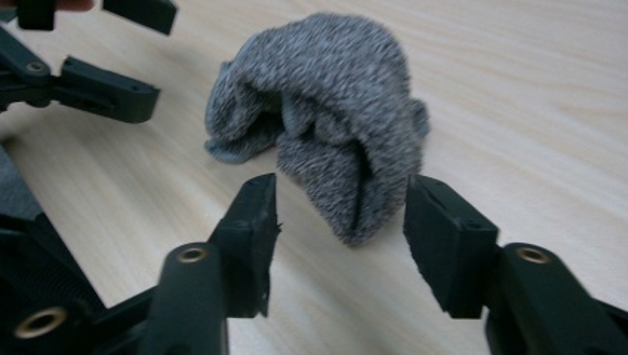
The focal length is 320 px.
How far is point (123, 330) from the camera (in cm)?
6.2
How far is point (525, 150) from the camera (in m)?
0.176
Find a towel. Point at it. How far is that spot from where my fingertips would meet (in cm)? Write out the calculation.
Where the fingertips would meet: at (338, 202), depth: about 11.2 cm
Towel: at (310, 95), depth: about 14.1 cm
Ahead = object depth - fingertip depth = 14.1 - 11.2 = 2.9 cm
Right of the fingertips: about -1.0 cm
Down from the fingertips: about -4.5 cm
Distance = sqrt(ahead^2 + right^2 + down^2) = sqrt(2.9^2 + (-1.0)^2 + (-4.5)^2) = 5.4 cm
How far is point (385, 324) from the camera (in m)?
0.138
